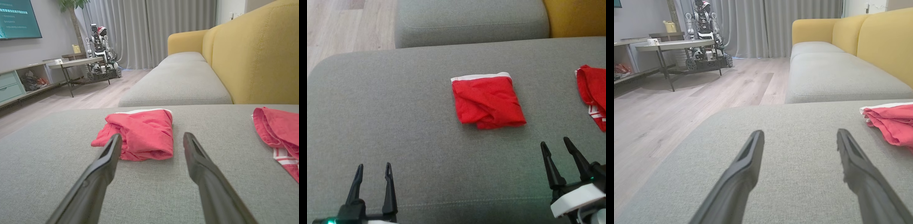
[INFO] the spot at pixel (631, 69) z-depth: 236.9 cm
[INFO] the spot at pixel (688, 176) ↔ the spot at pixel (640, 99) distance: 199.9 cm
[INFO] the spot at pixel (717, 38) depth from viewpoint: 305.1 cm
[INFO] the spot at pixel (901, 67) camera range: 84.7 cm
